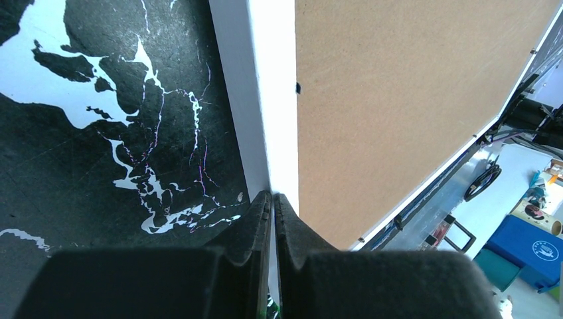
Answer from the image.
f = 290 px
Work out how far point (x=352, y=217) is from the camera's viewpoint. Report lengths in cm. 29.6 cm
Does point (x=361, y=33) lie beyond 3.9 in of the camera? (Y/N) Y
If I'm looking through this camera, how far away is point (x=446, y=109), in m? 0.327 m
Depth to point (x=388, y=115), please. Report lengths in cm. 23.2 cm
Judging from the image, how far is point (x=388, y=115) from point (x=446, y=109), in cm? 14.4 cm
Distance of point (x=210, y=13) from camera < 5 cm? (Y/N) N
